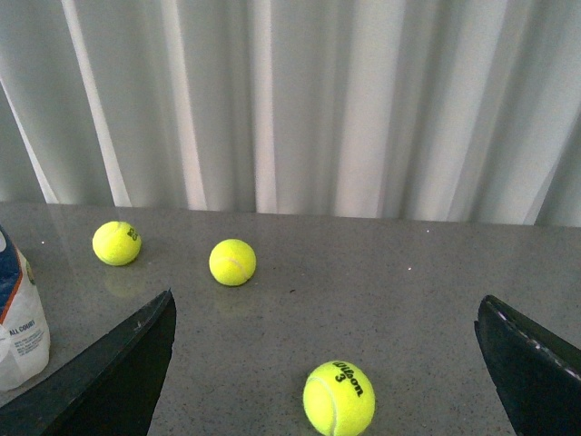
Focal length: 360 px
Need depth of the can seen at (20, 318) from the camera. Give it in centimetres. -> It's about 35.6 centimetres away.
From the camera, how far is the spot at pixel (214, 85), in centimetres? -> It's about 63.0 centimetres away.
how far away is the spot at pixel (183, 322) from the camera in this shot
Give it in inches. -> Estimated at 18.6 inches.
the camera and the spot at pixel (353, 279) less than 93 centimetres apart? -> Yep.
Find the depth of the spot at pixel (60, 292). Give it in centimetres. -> 51.8 centimetres from the camera.
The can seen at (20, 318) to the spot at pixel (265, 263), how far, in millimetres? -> Approximately 324 millimetres.
